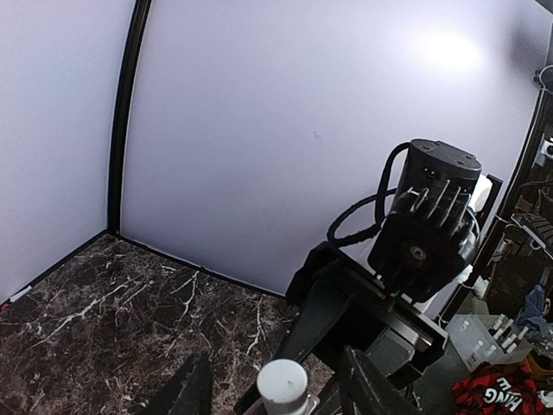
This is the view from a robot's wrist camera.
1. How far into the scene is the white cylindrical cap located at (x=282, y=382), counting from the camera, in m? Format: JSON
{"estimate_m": 0.081}
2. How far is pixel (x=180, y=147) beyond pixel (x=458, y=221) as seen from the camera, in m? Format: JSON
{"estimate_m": 0.625}
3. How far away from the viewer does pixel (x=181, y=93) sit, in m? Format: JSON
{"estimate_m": 0.665}
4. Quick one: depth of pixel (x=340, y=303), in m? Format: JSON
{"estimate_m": 0.146}
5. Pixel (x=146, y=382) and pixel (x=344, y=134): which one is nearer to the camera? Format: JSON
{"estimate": "pixel (x=146, y=382)"}
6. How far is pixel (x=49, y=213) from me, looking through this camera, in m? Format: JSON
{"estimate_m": 0.554}
